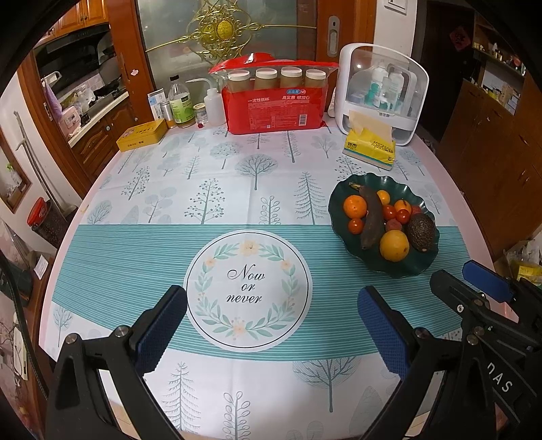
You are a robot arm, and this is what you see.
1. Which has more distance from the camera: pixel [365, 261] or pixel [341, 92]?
Pixel [341, 92], I'd say.
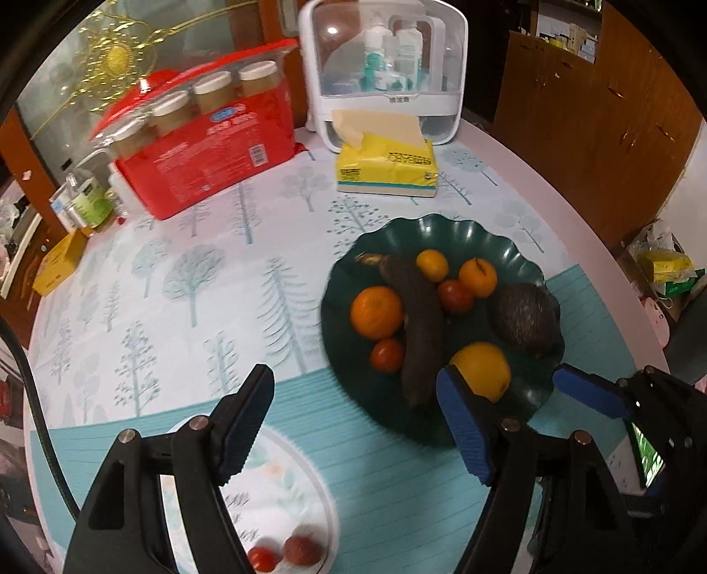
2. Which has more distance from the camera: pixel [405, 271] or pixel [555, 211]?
Pixel [555, 211], I'd say.
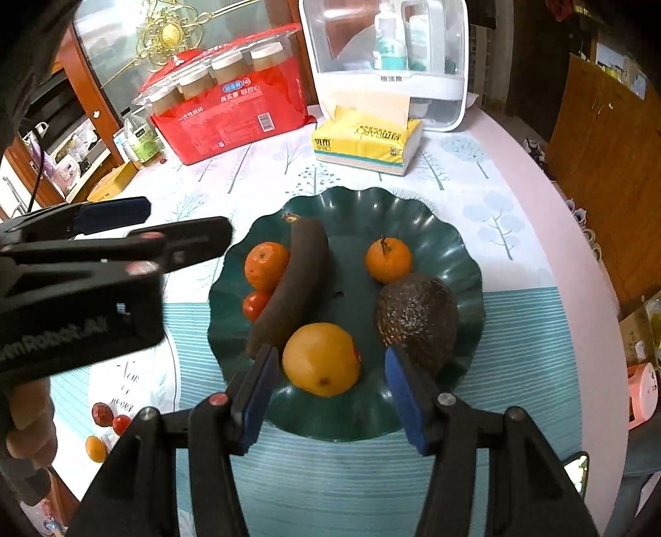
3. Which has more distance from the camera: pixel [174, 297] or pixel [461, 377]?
Pixel [174, 297], I'd say.
